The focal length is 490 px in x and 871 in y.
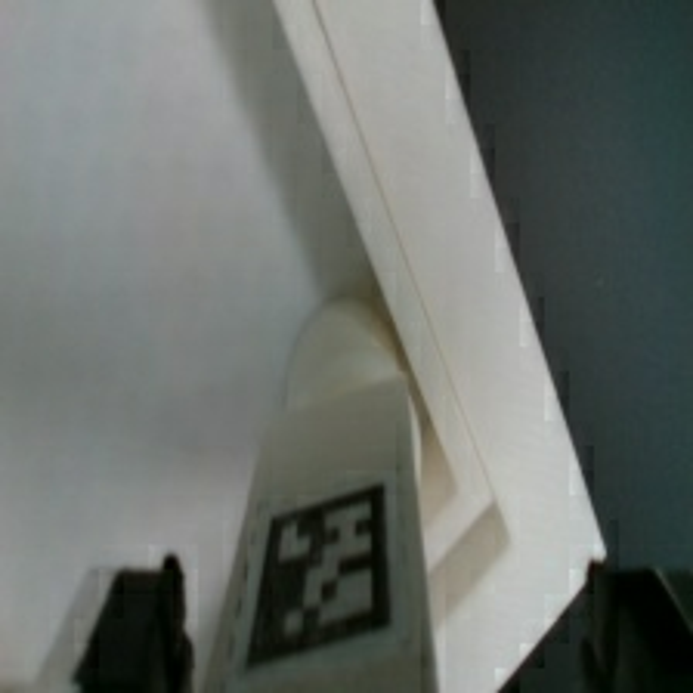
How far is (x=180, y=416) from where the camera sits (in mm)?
134

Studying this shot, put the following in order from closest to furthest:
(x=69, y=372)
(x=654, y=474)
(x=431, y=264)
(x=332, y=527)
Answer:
1. (x=332, y=527)
2. (x=431, y=264)
3. (x=69, y=372)
4. (x=654, y=474)

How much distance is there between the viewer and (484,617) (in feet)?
0.41

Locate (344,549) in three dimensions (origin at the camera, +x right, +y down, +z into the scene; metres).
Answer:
(-0.001, 0.019, 0.079)

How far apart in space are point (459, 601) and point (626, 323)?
73mm

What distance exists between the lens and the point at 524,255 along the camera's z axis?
0.463 ft

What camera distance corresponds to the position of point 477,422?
11.6 centimetres

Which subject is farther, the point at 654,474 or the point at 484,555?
the point at 654,474

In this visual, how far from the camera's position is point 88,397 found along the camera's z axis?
5.15 inches

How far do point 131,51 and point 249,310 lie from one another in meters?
0.04

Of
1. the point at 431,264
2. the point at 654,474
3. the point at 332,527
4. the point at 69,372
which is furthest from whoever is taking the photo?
the point at 654,474

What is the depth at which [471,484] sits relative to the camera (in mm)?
118

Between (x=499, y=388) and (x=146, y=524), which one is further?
(x=146, y=524)

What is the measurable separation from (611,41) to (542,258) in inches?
1.45

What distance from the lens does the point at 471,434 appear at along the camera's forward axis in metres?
0.12

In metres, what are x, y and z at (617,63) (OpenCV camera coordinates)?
(0.073, -0.043, 0.135)

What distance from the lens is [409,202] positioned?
0.10 meters

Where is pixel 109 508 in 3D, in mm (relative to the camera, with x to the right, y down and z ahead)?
(-67, 26, 137)

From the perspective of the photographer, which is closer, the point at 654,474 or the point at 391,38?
the point at 391,38

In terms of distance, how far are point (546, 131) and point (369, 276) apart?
54 millimetres

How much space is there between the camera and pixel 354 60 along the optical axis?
0.326ft

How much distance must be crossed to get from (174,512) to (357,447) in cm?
6.8
